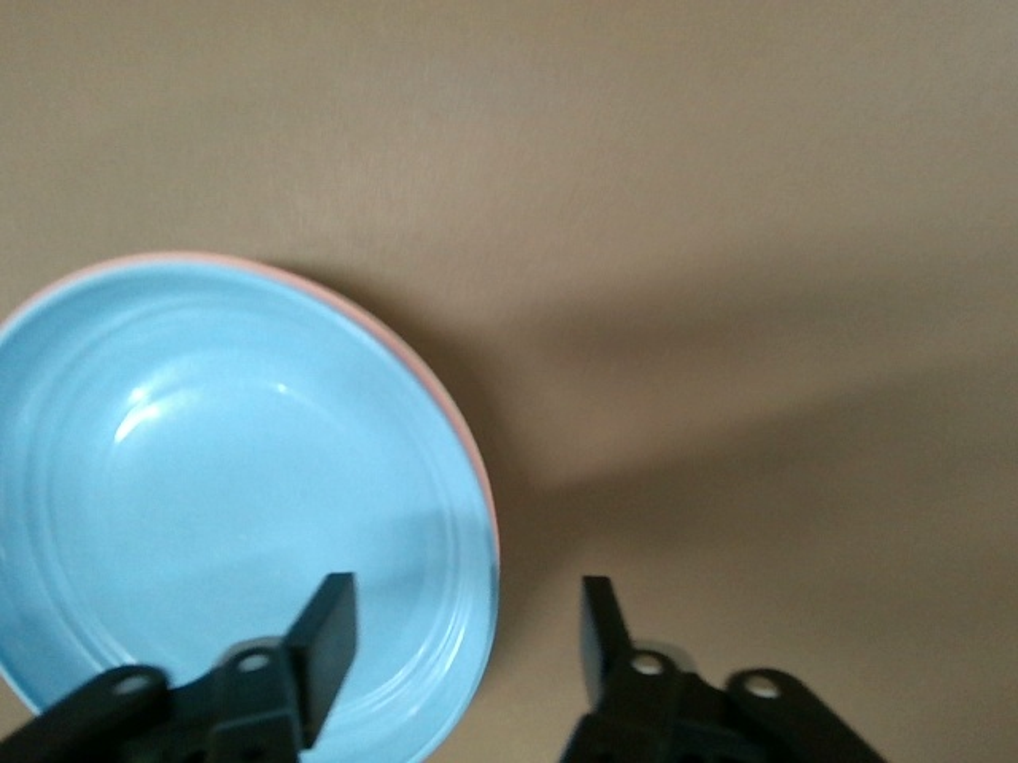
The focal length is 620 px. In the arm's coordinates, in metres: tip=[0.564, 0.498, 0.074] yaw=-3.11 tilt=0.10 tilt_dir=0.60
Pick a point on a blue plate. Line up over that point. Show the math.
Blue plate: at (225, 437)
Spot straight below the gripper: (490, 540)
Offset right in the image ≈ -0.101 m
Offset up in the image ≈ 0.028 m
Image right, in the arm's axes = (cos(yaw), sin(yaw)) = (cos(-3.11), sin(-3.11)) = (-1.000, -0.032)
Image up, in the arm's axes = (-sin(yaw), cos(yaw)) = (0.032, -1.000)
Move = offset right * image right + offset up * image up = -0.101 * (-1.000, -0.032) + 0.028 * (0.032, -1.000) = (0.102, -0.025) m
New position = tip + move = (0.564, 0.498) + (0.102, -0.025) = (0.666, 0.473) m
Length of the move = sqrt(0.102^2 + (-0.025)^2) = 0.105 m
Lined up before moving (within 0.02 m)? 0.105 >= 0.02, so no
